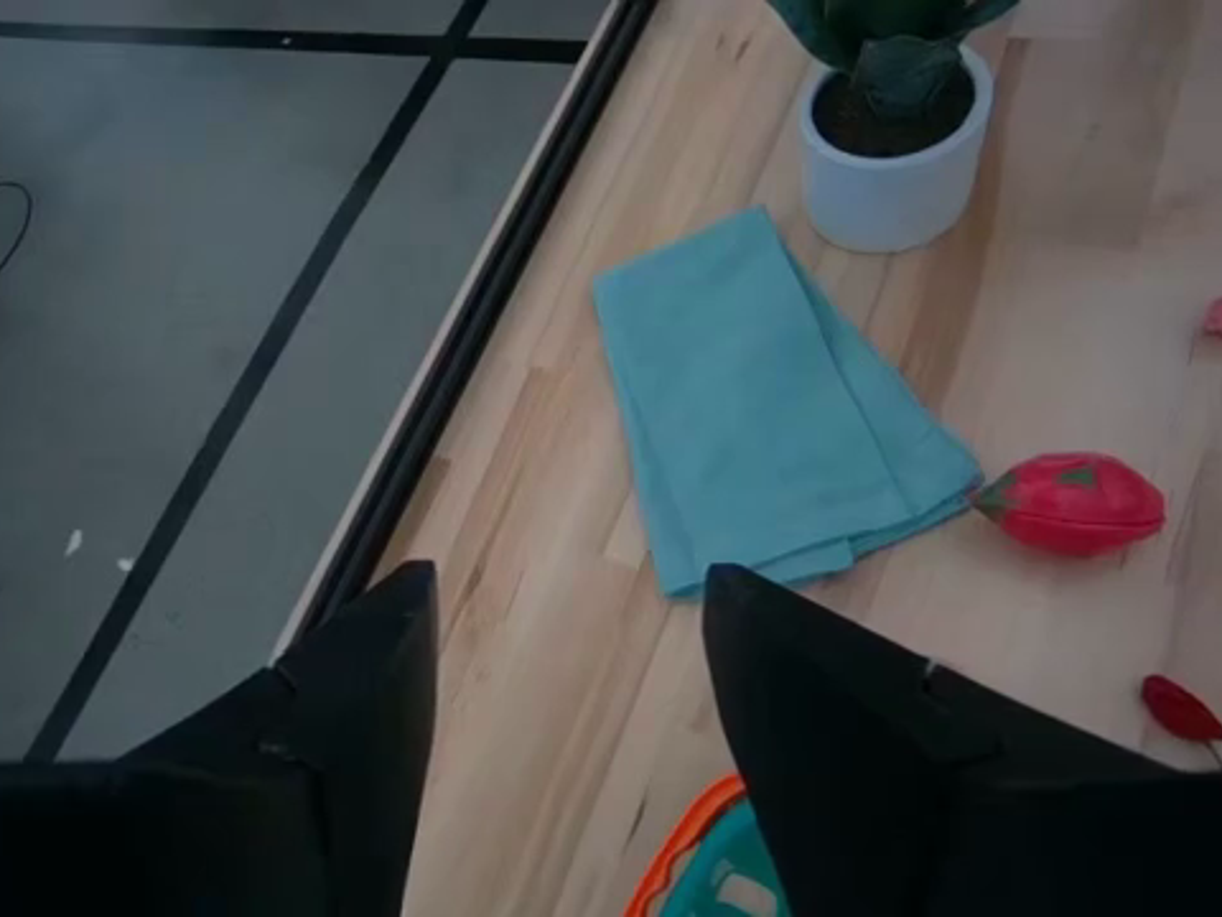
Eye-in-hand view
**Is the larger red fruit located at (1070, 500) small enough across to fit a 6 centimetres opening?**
Yes

